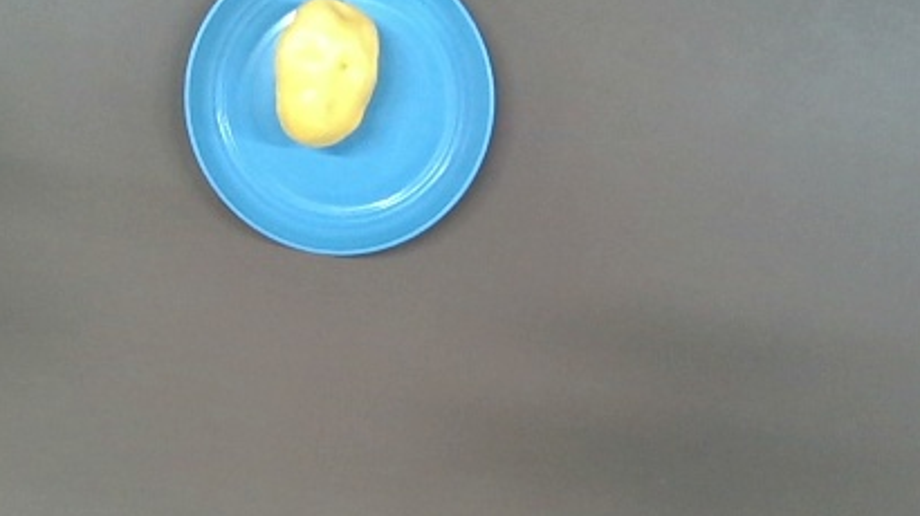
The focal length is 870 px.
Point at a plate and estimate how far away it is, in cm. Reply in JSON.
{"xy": [366, 194], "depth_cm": 59.2}
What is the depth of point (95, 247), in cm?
60.5
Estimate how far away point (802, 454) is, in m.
0.64
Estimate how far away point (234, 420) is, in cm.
63.2
